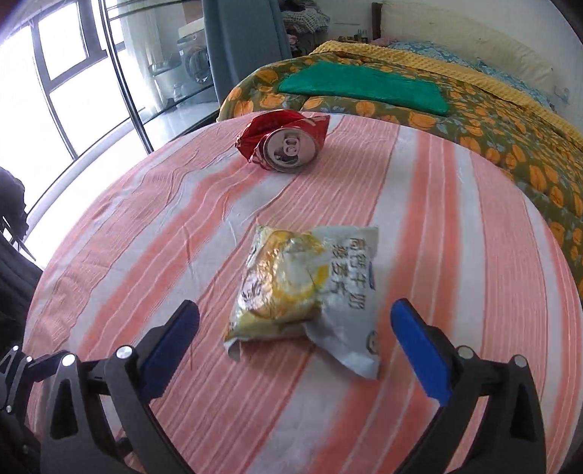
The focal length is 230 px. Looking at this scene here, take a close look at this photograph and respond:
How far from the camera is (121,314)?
0.470ft

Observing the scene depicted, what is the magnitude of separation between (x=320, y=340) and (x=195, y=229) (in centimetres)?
14.2

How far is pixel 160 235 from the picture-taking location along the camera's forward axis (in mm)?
194

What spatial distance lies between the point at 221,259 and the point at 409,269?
5.45 inches

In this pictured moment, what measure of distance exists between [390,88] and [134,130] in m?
2.882

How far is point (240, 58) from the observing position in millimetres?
1204

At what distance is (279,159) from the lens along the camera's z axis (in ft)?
0.736

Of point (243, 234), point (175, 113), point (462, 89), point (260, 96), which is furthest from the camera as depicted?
point (175, 113)

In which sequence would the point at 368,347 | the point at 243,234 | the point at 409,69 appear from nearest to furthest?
the point at 368,347, the point at 243,234, the point at 409,69

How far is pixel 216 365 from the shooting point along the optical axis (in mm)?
120

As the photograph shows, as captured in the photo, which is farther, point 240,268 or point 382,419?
point 240,268

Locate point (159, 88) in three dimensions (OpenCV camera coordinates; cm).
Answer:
(-161.6, -182.8, 206.6)

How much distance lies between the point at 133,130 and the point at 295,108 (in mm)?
2820

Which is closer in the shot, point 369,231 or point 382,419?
point 382,419

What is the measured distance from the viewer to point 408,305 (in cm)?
9.5

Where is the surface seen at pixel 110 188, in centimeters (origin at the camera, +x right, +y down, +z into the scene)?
(-28.1, -7.6, 27.3)

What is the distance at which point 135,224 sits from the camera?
0.209 meters

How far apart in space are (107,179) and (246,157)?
1.970m

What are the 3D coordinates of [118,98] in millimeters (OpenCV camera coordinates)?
(-2168, -1746, 1897)

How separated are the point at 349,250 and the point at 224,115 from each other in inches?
16.89

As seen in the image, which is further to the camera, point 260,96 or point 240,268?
point 260,96

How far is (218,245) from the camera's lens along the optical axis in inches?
7.06

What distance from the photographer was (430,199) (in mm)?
190
